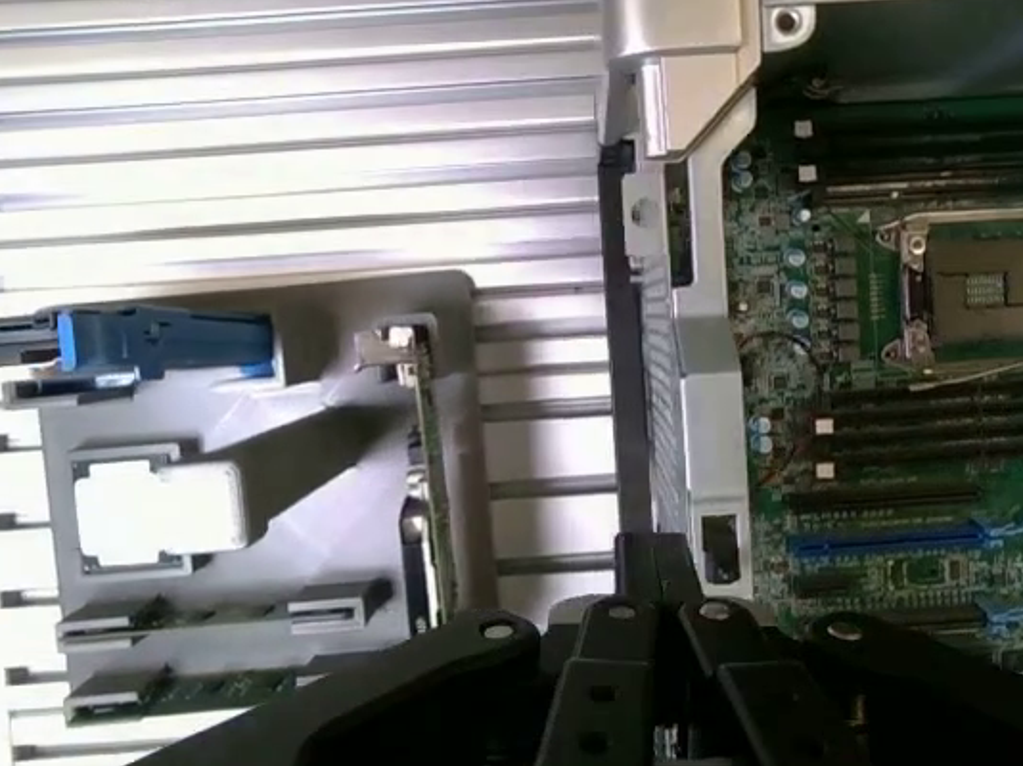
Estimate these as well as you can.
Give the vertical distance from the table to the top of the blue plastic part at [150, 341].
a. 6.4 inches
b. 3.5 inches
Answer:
a
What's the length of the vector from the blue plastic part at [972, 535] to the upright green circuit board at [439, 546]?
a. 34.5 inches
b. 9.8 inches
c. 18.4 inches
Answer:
b
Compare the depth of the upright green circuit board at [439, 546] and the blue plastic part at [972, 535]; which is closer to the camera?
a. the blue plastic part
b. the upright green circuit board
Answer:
b
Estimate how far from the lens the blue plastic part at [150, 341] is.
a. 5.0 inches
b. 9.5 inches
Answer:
b
